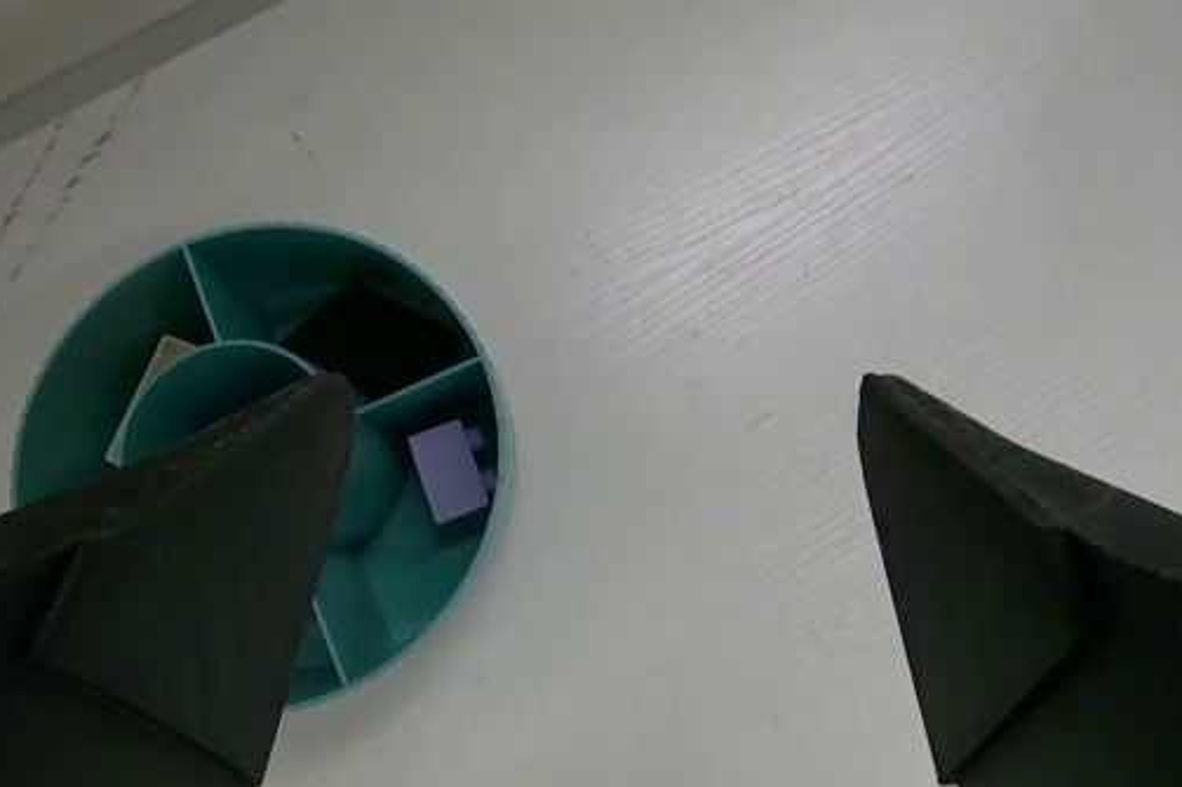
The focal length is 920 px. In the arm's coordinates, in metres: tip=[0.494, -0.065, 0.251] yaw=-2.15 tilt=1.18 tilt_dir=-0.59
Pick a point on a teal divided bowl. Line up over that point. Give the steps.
Teal divided bowl: pixel (238, 287)
Where the gripper would land: (604, 497)
Offset right in the image ≈ -0.131 m
Offset up in the image ≈ 0.069 m
Image right, in the arm's axes = (cos(yaw), sin(yaw)) = (cos(-2.15), sin(-2.15)) = (-0.547, -0.837)
Image up, in the arm's axes = (-sin(yaw), cos(yaw)) = (0.837, -0.547)
Move = offset right · image right + offset up · image up = -0.131 · (-0.547, -0.837) + 0.069 · (0.837, -0.547) = (0.129, 0.072) m
New position = tip + move = (0.494, -0.065) + (0.129, 0.072) = (0.623, 0.007) m
Length of the move = √(0.129² + 0.072²) = 0.148 m
Lined up before the move (within 0.02 m)? 0.148 ≥ 0.02, so no
